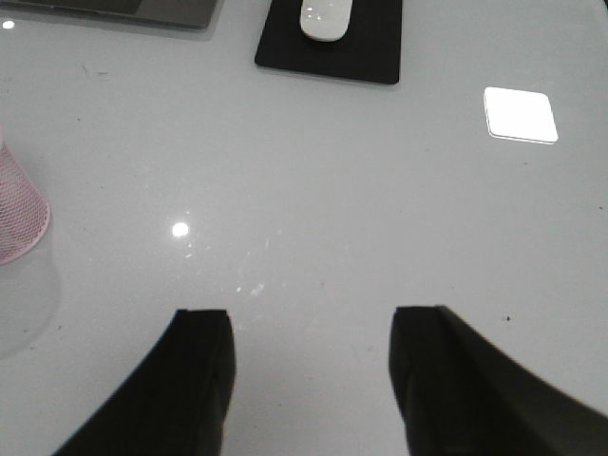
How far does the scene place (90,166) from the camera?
0.43 meters

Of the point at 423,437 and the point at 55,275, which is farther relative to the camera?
the point at 55,275

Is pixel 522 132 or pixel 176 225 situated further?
pixel 522 132

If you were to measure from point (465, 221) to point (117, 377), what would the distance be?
1.032 ft

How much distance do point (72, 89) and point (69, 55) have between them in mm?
55

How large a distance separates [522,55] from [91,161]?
0.50 meters

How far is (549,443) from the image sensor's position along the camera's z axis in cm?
6.5

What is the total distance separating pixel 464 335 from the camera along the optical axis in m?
0.10

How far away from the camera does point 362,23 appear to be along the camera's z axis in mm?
579

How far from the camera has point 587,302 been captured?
390 mm

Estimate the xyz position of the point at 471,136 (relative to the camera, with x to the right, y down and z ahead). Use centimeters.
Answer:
(17.7, -8.4, 48.7)

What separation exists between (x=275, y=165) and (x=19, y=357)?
0.26 metres

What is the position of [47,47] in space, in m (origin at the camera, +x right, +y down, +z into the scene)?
(-0.279, -0.186, 0.519)

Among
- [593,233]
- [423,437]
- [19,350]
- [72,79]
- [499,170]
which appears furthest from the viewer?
[72,79]

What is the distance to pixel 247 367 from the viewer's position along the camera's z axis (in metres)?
0.34

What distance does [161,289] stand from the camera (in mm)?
372

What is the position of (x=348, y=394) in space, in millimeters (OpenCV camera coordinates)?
(34, 128, 338)

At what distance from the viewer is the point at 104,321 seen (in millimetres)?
355

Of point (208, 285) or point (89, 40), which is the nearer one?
point (208, 285)

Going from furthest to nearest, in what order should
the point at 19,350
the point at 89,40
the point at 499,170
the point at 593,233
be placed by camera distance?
1. the point at 89,40
2. the point at 499,170
3. the point at 593,233
4. the point at 19,350

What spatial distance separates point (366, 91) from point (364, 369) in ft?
0.99

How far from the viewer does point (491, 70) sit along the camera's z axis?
0.55m

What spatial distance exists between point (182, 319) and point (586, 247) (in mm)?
422
